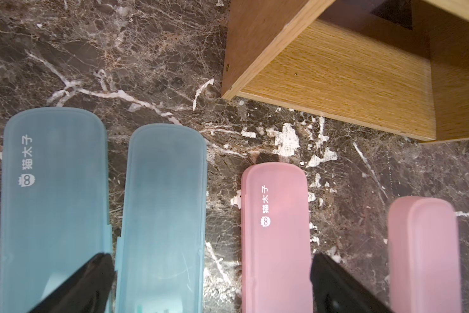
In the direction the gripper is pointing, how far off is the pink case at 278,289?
6.6 cm
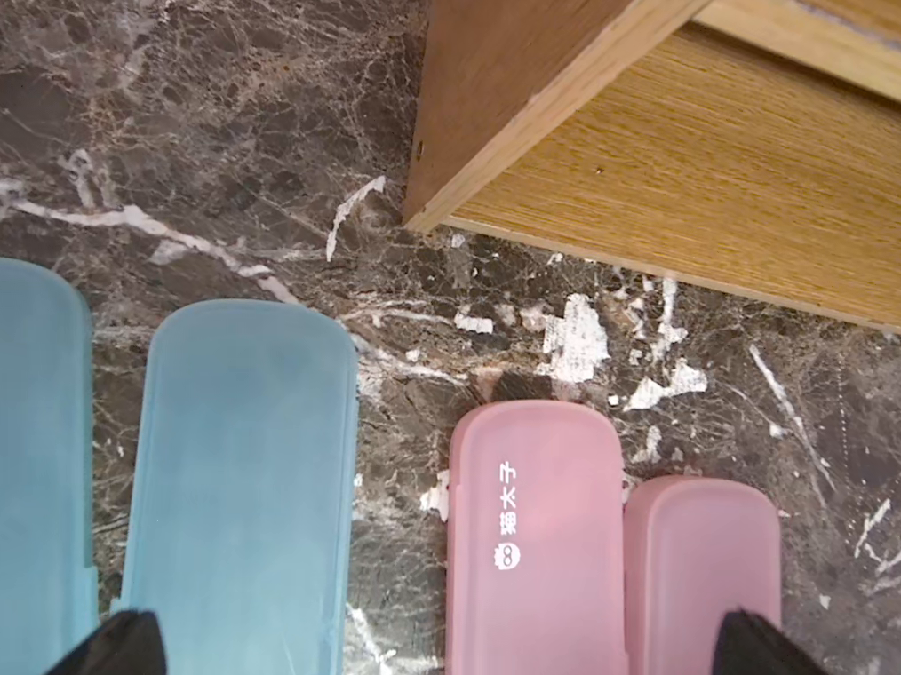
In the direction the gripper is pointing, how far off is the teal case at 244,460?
10.4 cm
